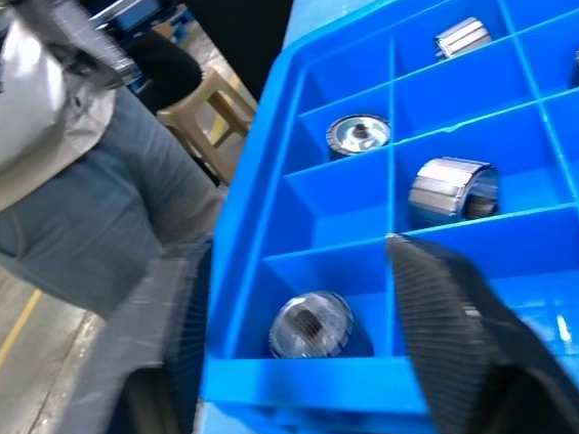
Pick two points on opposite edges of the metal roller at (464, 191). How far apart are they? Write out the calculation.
True size ~ 3.6 cm
Opposite edges: (409, 193), (498, 191)
Apparent size = sqrt((498 - 409)**2 + (193 - 191)**2) = 89 px
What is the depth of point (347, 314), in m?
0.15
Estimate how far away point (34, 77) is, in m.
0.46
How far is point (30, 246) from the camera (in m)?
0.52
